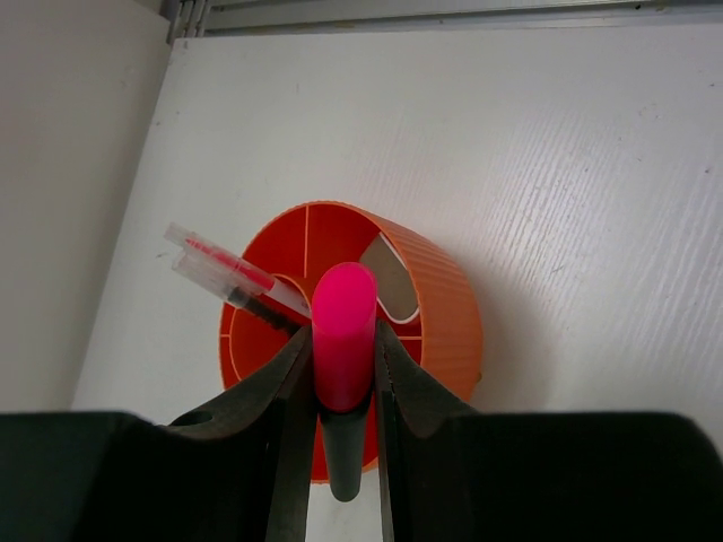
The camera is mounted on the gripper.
Give me the range from the camera to the spot at pixel (602,294). Measure in m.
0.24 meters
Work out whether the spot at pixel (162,210) or the spot at pixel (420,272) is the more distant one.
the spot at pixel (162,210)
distance camera the spot at pixel (429,335)
Measure in m.
0.21 meters
Who's farther from the camera here, the spot at pixel (298,490) or the spot at pixel (673,19)?
the spot at pixel (673,19)
Depth of the spot at pixel (253,353) from the viewer, in m?
0.24 meters
